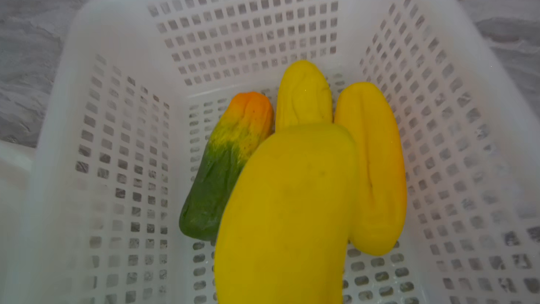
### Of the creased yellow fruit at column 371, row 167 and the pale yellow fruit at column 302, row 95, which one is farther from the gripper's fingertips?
The pale yellow fruit.

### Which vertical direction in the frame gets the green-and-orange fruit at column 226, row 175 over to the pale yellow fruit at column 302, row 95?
Up.

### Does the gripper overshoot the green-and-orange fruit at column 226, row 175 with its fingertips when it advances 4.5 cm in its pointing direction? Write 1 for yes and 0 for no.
0

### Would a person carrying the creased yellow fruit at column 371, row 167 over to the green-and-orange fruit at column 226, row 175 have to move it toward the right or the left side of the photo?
Left.

